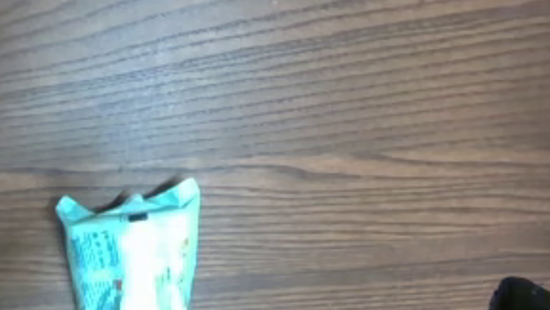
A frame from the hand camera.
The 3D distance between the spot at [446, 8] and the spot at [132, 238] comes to 26.2 cm.
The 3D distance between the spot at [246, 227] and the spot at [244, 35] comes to 11.9 cm.
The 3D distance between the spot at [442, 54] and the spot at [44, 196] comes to 27.6 cm.
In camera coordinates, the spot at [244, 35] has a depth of 38.5 cm.
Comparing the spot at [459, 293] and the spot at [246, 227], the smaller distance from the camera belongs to the spot at [246, 227].
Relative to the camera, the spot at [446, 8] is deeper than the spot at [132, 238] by 11.0 cm.
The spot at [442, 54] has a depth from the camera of 43.9 cm.
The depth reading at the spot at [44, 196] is 34.4 cm.
